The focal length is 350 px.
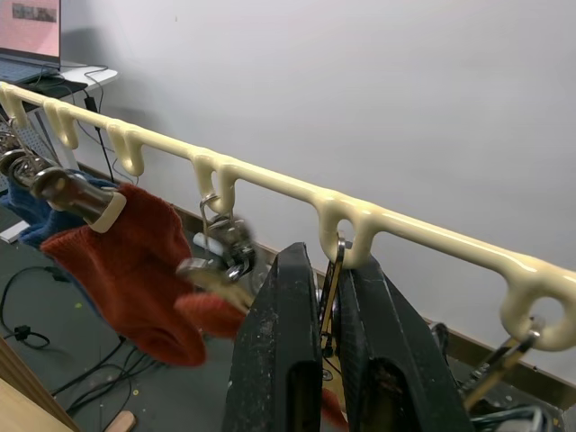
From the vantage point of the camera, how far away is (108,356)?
0.975m

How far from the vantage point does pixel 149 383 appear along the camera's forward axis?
93.4 centimetres

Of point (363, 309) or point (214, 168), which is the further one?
point (214, 168)

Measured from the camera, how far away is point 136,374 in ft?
3.106

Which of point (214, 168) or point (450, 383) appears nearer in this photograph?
point (450, 383)

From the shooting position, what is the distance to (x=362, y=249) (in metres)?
0.082

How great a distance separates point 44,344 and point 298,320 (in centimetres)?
122.3

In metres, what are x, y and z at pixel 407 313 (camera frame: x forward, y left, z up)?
(0.070, -0.024, -0.020)

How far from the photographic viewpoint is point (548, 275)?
0.244 feet

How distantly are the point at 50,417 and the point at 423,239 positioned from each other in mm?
301

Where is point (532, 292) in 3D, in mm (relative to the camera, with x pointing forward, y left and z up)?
(75, -52, -17)

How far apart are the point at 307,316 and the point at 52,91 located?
3.524ft

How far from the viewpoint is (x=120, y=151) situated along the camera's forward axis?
131 mm

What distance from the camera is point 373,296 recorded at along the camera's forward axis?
7.3 centimetres

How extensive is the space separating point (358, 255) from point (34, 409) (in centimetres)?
30.0

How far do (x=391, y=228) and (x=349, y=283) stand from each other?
16mm

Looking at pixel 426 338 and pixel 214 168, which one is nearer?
pixel 426 338

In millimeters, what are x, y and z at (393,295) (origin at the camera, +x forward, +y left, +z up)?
(74, -22, -17)

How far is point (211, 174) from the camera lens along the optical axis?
0.106m

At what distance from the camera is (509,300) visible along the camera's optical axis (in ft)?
0.253
